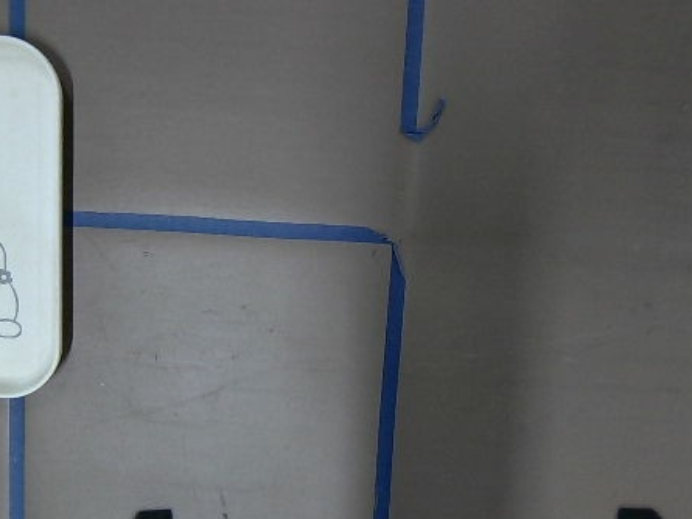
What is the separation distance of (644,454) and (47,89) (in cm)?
44.3

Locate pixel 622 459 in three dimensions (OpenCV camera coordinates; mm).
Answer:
(181, 131, 471)

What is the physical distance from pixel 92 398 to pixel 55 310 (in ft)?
0.205

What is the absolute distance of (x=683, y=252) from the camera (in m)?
0.454

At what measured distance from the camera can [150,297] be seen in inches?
18.00

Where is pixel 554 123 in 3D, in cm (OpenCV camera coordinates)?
(12.8, -8.4, 44.4)

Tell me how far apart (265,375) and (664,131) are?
29.2 centimetres

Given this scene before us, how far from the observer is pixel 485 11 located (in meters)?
0.435

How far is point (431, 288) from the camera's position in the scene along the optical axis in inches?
17.98

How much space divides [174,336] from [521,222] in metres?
0.231

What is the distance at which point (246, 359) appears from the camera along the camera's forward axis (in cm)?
46.3

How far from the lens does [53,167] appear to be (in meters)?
0.444

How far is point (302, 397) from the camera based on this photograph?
1.529 ft

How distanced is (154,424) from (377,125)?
0.786 ft

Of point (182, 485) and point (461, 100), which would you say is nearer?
point (461, 100)

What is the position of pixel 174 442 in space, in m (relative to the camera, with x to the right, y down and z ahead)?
(-0.112, 0.119, 0.470)

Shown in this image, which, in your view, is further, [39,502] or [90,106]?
[39,502]

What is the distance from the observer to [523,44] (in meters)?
0.438

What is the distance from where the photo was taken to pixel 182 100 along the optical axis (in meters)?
0.442

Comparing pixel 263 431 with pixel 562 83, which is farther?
pixel 263 431

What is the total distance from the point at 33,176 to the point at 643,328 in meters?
0.394
